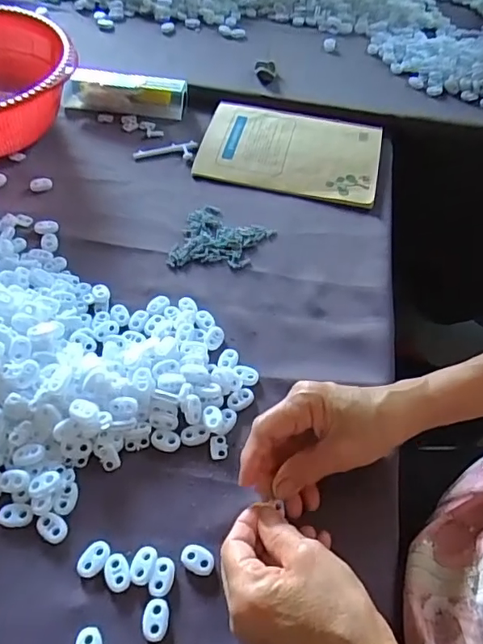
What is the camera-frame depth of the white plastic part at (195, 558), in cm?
34.0
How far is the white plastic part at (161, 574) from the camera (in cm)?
33.2
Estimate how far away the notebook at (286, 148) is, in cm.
61.1
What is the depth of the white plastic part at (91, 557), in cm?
33.6
